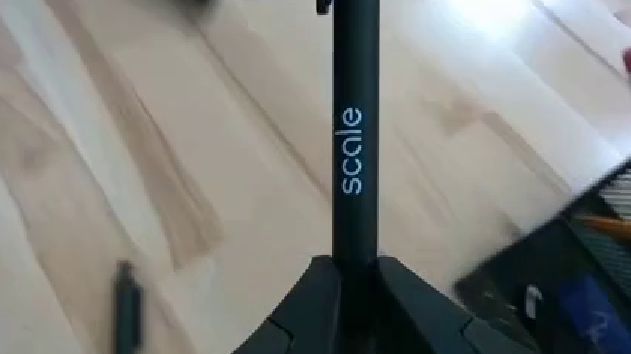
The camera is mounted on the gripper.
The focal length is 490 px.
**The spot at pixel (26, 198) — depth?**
About 257 mm.

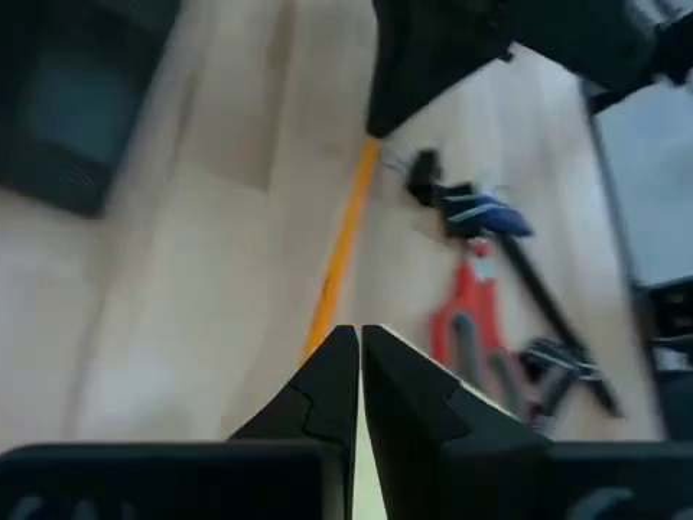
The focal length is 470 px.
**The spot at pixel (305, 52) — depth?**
About 267 mm.

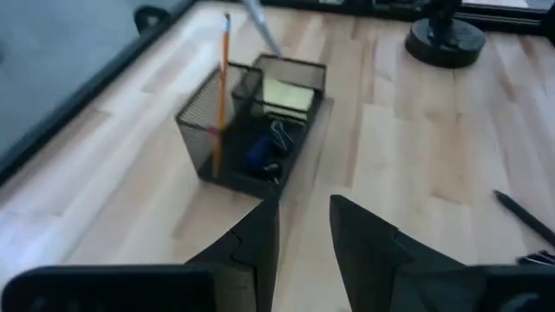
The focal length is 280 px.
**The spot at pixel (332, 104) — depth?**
About 421 mm.

